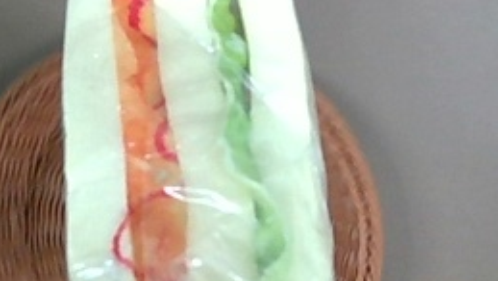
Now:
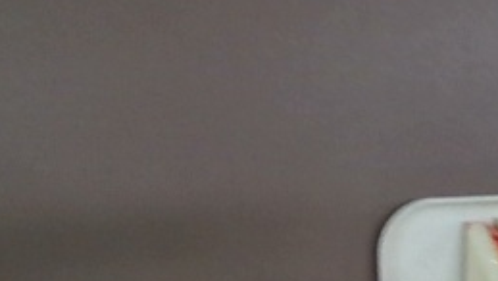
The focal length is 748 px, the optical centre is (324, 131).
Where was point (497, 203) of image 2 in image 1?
out of view
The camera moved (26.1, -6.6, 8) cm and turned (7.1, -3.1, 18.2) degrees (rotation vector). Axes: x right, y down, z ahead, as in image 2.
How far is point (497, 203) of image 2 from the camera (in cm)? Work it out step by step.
Match in image 1: out of view, so can't triangulate
Depth ≈ 46.0 cm
